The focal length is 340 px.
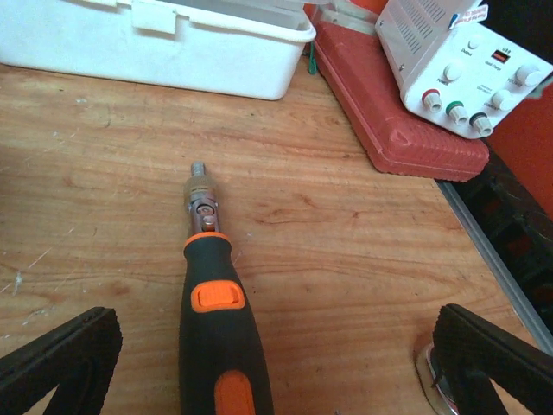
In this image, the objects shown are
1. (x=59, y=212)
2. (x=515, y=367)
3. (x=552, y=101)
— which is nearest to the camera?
(x=515, y=367)

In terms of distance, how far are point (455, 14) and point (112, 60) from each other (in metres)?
0.27

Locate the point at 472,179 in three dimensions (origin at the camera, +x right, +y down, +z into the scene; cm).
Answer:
(20.0, -2.7, 33.5)

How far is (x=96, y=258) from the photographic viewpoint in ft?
0.60

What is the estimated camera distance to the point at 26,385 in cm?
6.3

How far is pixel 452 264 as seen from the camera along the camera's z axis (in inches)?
9.95

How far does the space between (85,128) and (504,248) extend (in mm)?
367

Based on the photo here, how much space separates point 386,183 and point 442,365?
8.73 inches

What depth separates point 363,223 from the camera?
0.840 ft

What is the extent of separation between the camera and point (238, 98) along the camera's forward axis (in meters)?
0.32

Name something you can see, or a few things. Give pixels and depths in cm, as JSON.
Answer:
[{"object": "red case", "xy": [397, 121], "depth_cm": 28.8}, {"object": "power supply", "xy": [458, 52], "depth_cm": 25.5}, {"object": "white box", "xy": [155, 35], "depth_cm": 26.1}]

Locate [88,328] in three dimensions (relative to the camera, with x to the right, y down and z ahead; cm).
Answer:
(-4.5, 3.0, 8.1)

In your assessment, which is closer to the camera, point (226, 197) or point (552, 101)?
point (226, 197)

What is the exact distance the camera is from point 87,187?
0.692 feet

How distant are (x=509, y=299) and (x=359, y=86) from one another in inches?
8.84

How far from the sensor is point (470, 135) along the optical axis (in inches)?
11.83

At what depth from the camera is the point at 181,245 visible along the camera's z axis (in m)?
0.20

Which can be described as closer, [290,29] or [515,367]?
[515,367]
